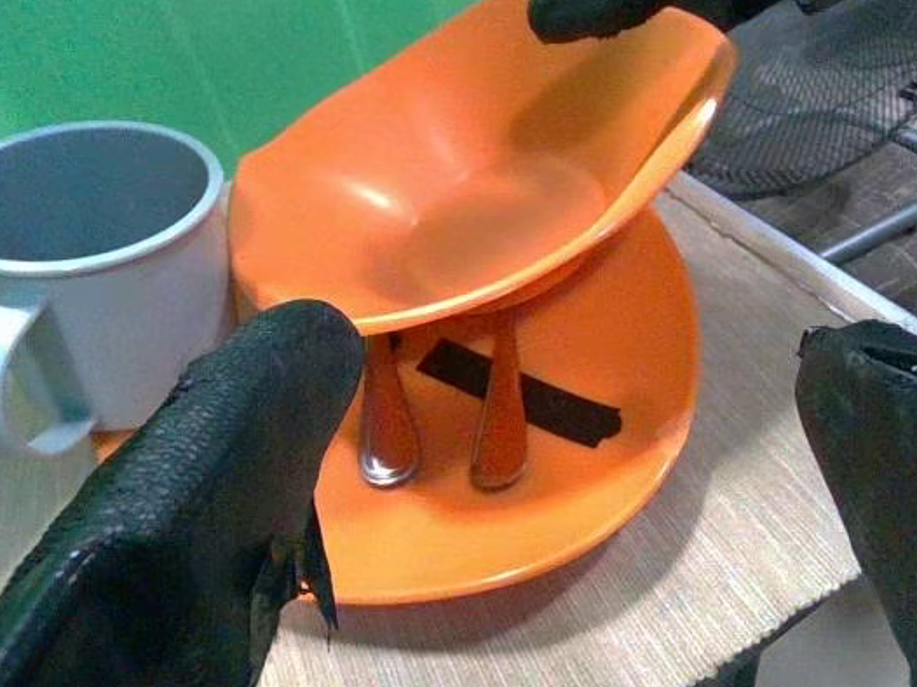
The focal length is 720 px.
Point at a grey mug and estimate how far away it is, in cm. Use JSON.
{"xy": [138, 306], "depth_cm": 21.0}
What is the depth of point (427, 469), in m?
0.24
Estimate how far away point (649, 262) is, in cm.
27.0
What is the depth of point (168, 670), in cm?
6.0
